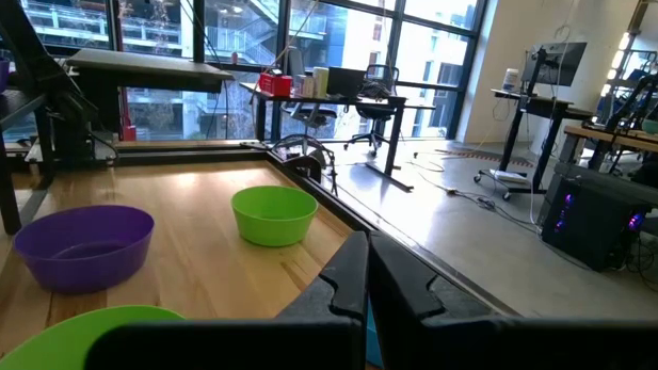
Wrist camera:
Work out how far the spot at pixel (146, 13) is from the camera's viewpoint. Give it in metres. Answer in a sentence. From where the picture was taken, the spot at pixel (146, 13) is about 3.06 meters away.
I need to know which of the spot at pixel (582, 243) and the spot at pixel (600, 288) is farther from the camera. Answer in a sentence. From the camera's viewpoint, the farther of the spot at pixel (582, 243) and the spot at pixel (600, 288) is the spot at pixel (582, 243).
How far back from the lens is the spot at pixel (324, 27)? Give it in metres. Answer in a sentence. The picture puts the spot at pixel (324, 27) at a depth of 3.87 meters.
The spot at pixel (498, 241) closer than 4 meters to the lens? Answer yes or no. Yes
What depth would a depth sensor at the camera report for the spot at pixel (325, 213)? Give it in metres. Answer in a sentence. The camera's distance to the spot at pixel (325, 213) comes out to 0.57 meters.
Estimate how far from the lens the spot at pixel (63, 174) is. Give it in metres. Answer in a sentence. The distance from the camera to the spot at pixel (63, 174) is 0.59 meters.
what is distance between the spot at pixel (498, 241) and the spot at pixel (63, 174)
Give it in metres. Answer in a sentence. The spot at pixel (498, 241) and the spot at pixel (63, 174) are 2.60 meters apart.
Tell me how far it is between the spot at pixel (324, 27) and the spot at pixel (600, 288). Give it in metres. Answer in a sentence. The segment joining the spot at pixel (324, 27) and the spot at pixel (600, 288) has a length of 3.47 meters.
